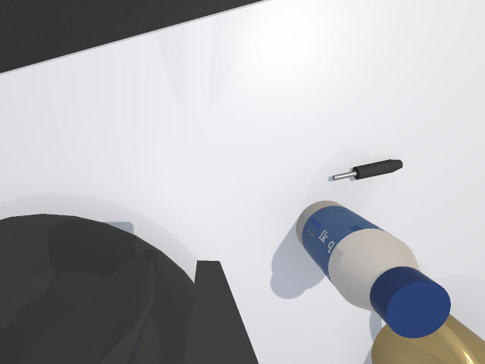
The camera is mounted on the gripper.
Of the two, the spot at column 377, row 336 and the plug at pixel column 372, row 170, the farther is the spot at column 377, row 336.
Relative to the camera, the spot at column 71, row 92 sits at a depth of 19 cm.
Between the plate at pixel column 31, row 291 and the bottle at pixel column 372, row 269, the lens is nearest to the bottle.
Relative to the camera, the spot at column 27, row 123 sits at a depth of 19 cm.
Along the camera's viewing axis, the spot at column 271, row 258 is 24 cm out.
